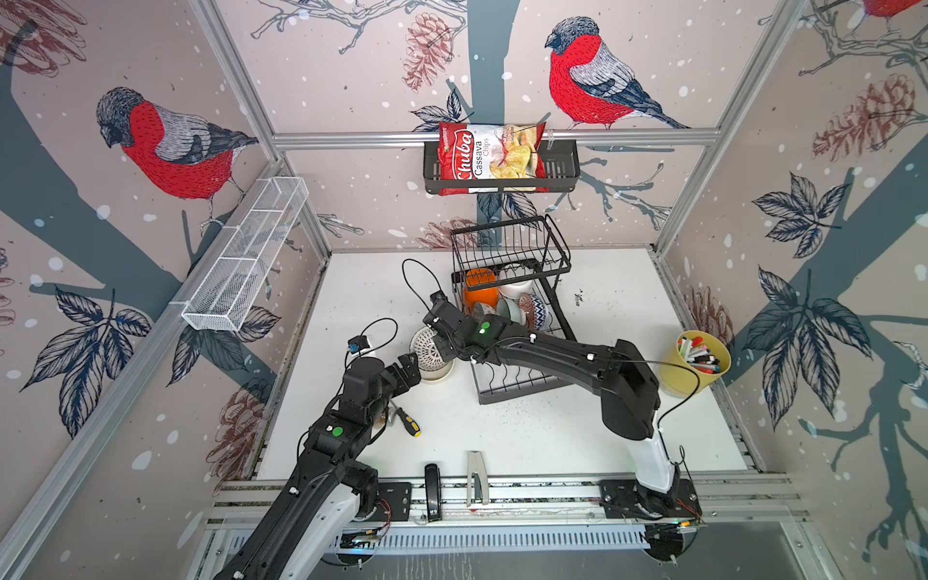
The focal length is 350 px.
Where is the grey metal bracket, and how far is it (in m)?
(475, 462), 0.778 m
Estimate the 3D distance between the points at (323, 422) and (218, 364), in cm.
38.2
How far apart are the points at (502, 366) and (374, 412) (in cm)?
24.4
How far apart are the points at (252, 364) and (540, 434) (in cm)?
73.6
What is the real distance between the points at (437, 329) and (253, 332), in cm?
54.7
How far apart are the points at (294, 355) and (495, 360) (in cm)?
72.0
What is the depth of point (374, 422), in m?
0.624
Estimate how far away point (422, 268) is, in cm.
69.5
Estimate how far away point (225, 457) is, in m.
0.788
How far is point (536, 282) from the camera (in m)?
1.108
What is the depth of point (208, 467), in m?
0.739
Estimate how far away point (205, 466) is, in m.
0.737
